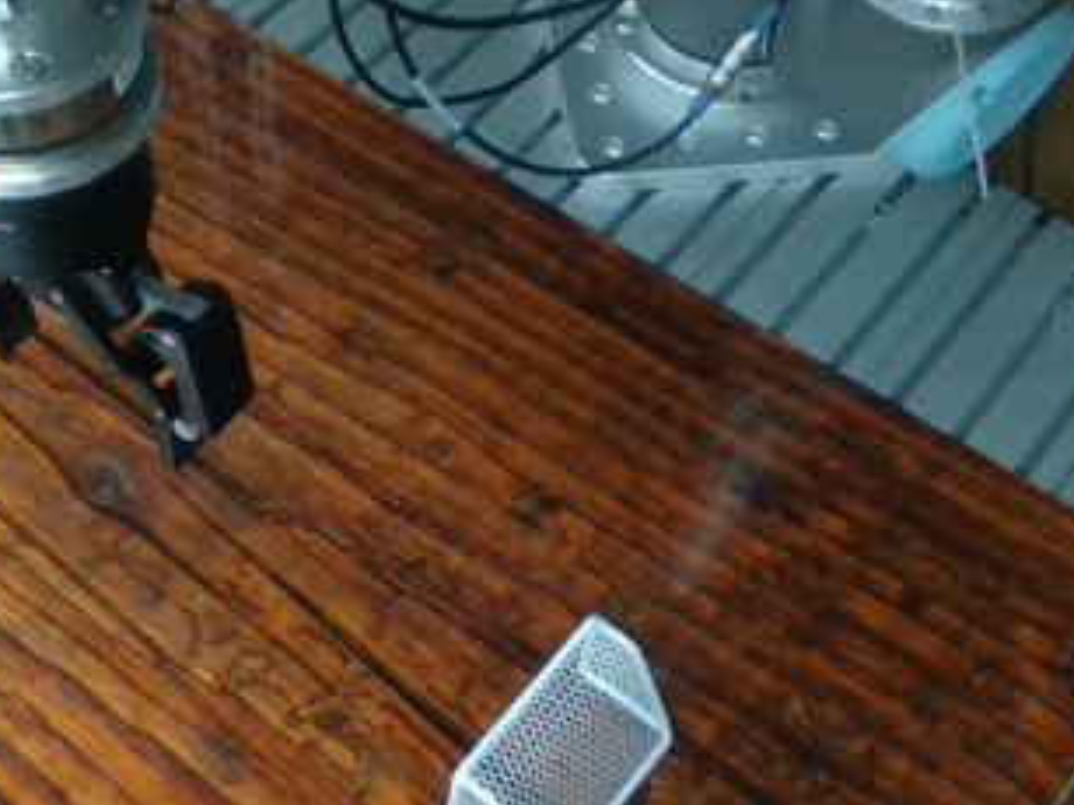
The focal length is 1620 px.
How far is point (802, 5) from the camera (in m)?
0.900
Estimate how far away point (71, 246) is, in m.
0.522
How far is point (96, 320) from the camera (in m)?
0.566
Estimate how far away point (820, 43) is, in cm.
90.0
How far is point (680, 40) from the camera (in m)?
0.990
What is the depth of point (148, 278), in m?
0.551
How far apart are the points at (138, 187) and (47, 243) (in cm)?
3.6
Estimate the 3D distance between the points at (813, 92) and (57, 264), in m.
0.559
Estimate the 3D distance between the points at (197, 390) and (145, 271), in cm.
4.4
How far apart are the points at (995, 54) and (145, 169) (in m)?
0.519
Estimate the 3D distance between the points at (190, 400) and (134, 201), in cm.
7.4
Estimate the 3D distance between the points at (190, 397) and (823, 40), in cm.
50.8
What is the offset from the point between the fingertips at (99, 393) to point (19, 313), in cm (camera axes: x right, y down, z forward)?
-3.3, -3.3, 0.2
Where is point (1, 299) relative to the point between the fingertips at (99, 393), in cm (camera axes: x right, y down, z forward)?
-3.6, -3.6, -1.2
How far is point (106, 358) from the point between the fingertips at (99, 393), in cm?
7.5
